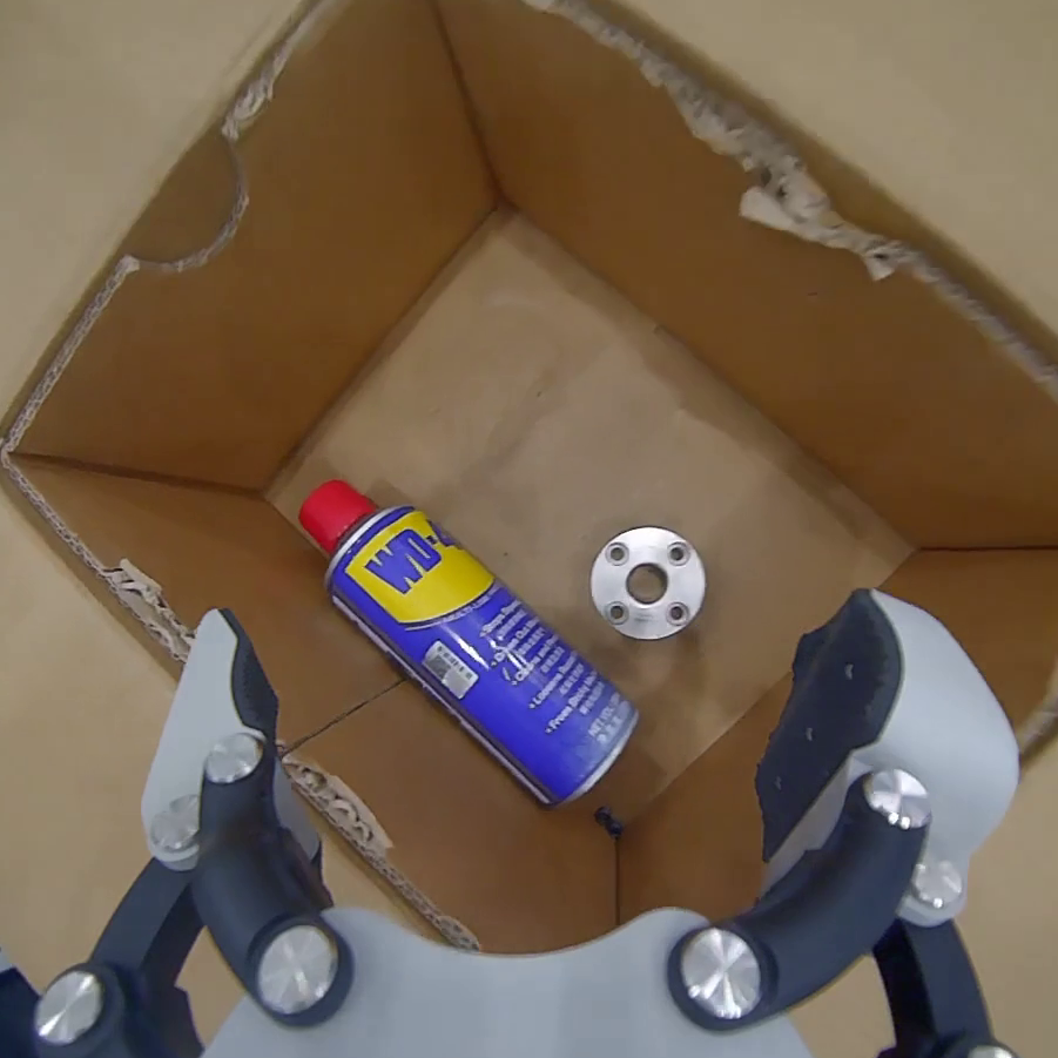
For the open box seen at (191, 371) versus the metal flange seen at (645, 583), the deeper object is the metal flange.
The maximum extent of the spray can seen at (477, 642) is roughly 0.20 m.
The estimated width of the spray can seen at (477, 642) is 0.06 m.
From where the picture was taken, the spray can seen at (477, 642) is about 0.26 m away.
